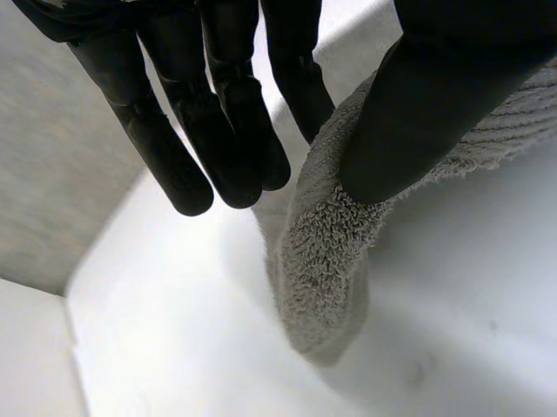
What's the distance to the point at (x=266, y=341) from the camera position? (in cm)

28.9 cm

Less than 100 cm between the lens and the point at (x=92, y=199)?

yes

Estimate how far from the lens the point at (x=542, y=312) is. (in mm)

190 mm

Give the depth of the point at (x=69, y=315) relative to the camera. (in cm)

54.3 cm

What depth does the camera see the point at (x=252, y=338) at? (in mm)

300 mm

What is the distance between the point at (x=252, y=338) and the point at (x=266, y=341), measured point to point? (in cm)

1.7 cm

